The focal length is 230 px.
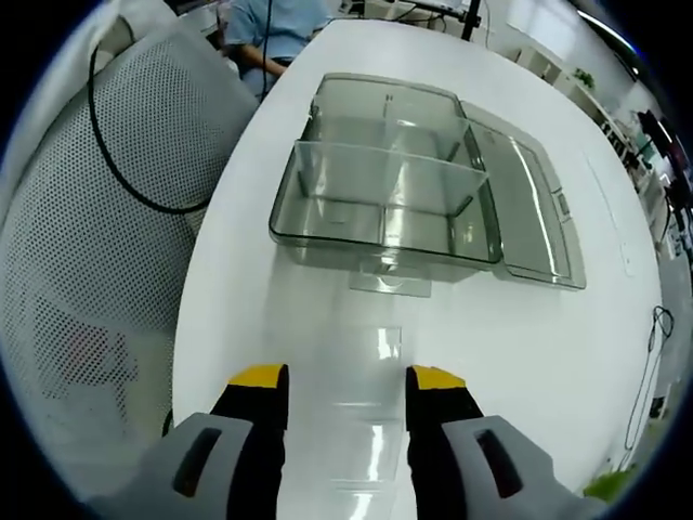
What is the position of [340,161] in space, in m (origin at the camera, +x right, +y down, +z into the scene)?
(-0.004, -0.058, 0.119)

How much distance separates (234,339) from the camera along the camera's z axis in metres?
0.126

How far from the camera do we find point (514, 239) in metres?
0.125

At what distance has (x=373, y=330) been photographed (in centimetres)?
13.1

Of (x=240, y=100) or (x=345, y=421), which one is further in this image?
(x=240, y=100)

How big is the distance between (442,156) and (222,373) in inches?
9.21

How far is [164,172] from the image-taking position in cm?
12.7

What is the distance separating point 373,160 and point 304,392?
0.137 metres

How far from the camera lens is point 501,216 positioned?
0.130 meters

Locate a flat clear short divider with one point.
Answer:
(387, 285)

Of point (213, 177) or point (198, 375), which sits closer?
point (198, 375)

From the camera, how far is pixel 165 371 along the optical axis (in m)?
0.118

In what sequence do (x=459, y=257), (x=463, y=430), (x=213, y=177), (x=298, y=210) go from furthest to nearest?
(x=213, y=177), (x=298, y=210), (x=459, y=257), (x=463, y=430)

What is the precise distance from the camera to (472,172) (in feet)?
0.348

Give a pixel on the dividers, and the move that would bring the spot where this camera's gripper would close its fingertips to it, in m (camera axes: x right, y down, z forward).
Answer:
(380, 343), offset (0.016, -0.016, 0.003)

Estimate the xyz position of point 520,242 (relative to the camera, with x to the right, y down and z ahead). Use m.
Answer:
(0.120, -0.016, 0.126)

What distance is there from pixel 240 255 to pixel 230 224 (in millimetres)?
27

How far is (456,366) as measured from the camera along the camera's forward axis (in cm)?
12.4

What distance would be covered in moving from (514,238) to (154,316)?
0.853ft
